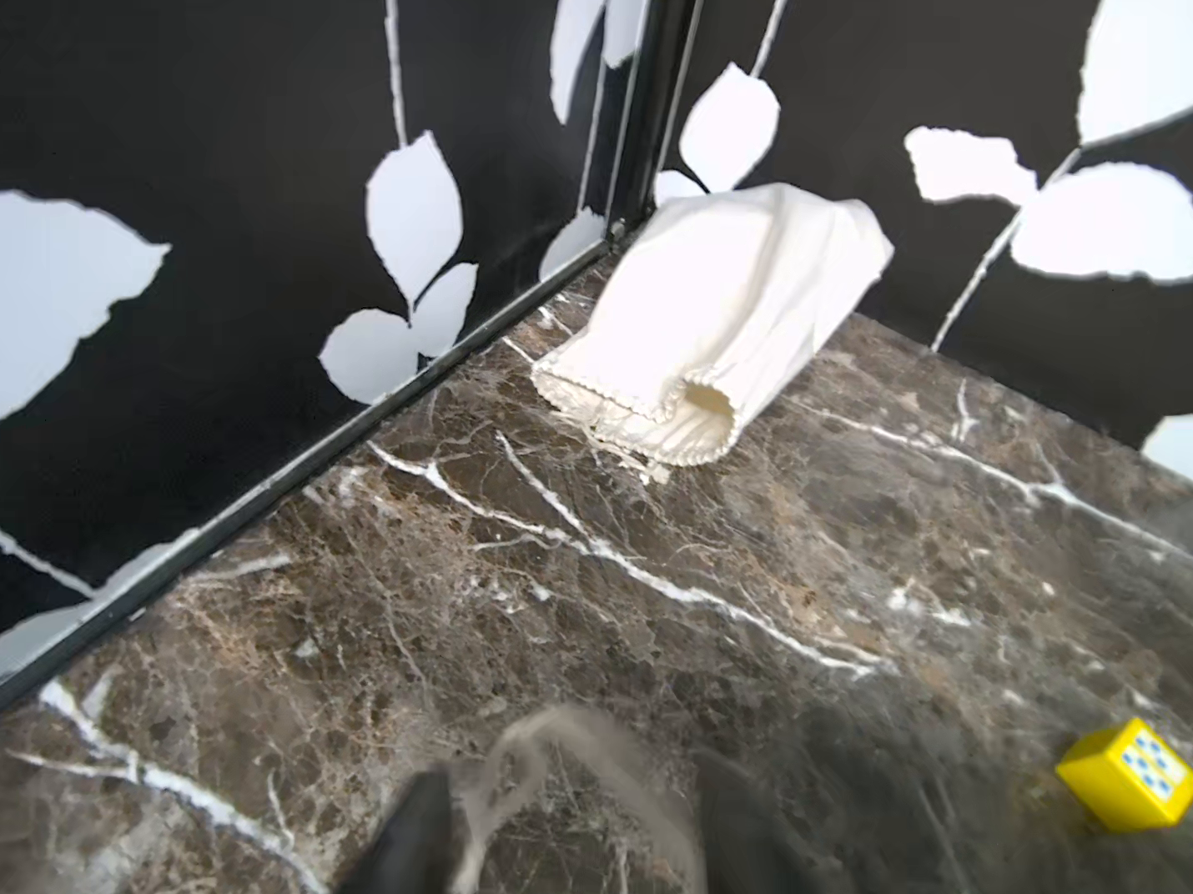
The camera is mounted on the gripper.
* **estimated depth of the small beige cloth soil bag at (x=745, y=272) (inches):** 13
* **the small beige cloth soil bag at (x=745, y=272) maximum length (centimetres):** 19
